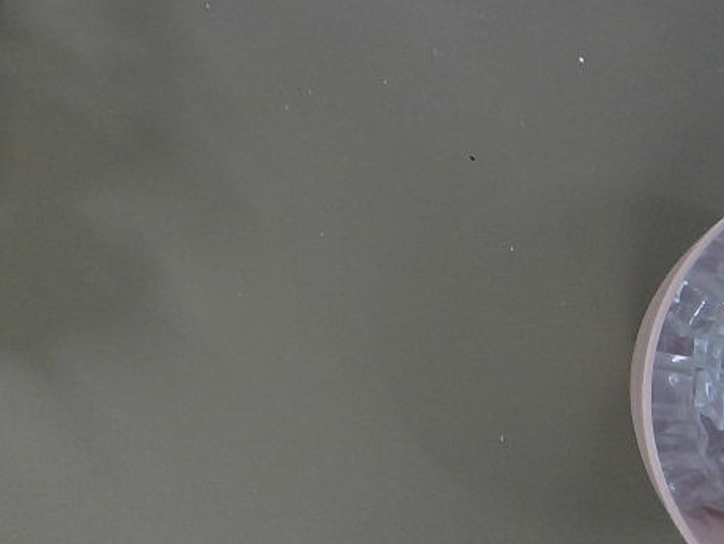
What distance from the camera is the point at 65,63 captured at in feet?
1.33

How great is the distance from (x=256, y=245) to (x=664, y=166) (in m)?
0.23

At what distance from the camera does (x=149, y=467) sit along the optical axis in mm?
390

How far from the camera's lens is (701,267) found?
12.71 inches

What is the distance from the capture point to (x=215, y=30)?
406 mm

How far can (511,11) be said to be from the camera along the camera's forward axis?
0.40m

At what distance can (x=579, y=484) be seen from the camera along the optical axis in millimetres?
385

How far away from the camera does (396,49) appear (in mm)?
403

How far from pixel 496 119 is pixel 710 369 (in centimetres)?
16.7

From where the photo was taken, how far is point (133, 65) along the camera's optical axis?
40.6 cm

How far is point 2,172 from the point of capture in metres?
0.40

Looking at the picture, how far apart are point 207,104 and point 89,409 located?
17.7 centimetres

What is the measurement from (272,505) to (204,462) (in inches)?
1.67

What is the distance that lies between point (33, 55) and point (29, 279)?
12.5 cm

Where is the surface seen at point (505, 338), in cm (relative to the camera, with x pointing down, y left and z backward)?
(3.5, -7.6, -39.1)

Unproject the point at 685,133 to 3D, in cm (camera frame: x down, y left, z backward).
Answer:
(-7.5, -17.5, -39.6)

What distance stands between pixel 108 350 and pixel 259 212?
4.35 inches

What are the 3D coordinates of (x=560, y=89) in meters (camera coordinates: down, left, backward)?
(-0.100, -0.108, -0.400)
